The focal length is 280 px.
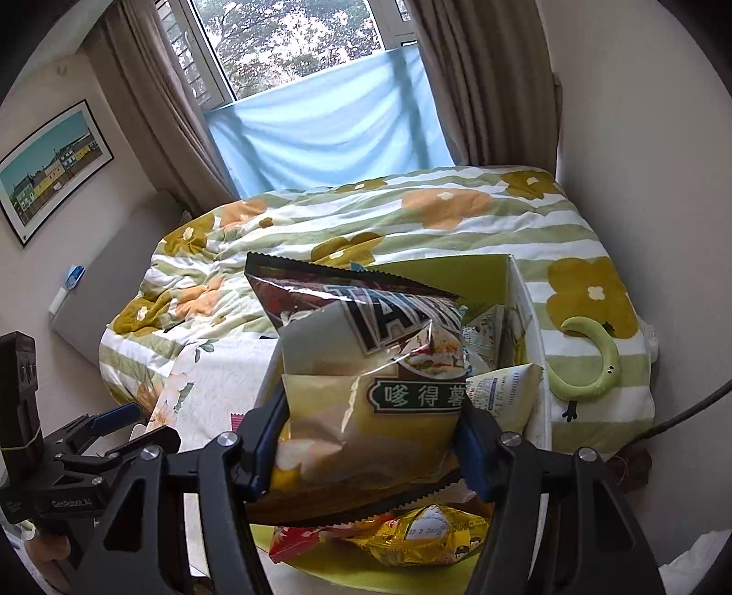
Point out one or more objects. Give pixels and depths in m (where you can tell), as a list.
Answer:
- green crescent toy (611, 357)
- box (522, 320): 0.243 m

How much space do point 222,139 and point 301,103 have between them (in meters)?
0.536

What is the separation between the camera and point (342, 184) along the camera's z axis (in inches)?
57.23

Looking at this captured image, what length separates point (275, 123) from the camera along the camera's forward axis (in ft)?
3.950

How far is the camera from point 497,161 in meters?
1.094

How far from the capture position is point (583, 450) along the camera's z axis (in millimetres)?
63

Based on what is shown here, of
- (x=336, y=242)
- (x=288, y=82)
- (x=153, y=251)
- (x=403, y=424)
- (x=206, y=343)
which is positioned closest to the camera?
(x=403, y=424)

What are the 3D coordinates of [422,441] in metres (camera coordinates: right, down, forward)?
(0.019, 0.044, 0.087)

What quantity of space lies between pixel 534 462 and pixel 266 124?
167.6cm

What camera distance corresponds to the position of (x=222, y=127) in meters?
1.193

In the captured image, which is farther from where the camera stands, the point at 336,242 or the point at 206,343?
the point at 336,242

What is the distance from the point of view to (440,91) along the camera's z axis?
33.90 inches

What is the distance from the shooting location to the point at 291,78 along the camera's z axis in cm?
101.5

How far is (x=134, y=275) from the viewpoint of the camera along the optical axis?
105.9 centimetres

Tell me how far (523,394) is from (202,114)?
178.1cm

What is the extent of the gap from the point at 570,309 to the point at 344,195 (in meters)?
0.918

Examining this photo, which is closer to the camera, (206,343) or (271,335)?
(206,343)

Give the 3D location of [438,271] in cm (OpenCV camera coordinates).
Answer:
(8.1, -4.7, 31.1)
